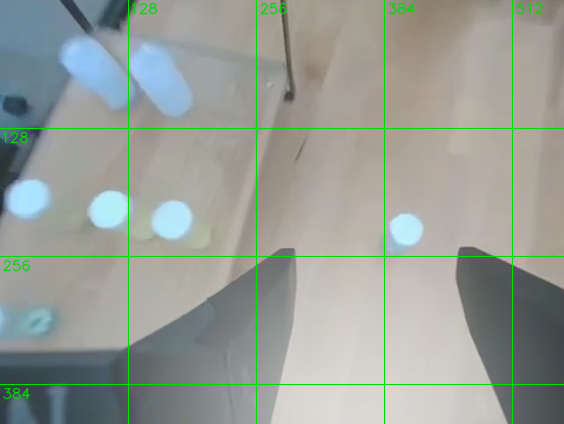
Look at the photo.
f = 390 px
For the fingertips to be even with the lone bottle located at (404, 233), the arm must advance 0.189 meters.
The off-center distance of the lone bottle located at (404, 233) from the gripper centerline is 0.042 meters right.
